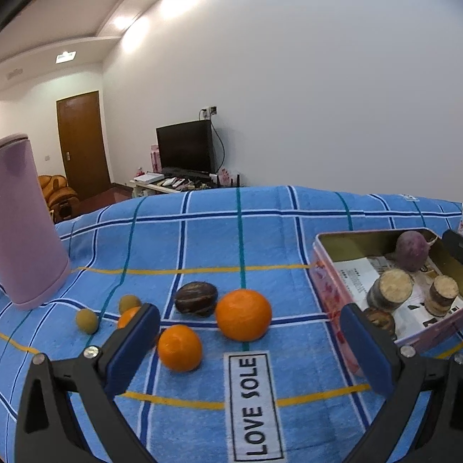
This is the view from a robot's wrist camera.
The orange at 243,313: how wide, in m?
The orange at 243,313: about 0.047 m.
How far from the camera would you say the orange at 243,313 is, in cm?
It's roughly 16.4 cm from the lens.
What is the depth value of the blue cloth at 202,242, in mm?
277 mm, roughly.
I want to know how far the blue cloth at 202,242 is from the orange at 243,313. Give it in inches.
Estimated: 5.5 in.
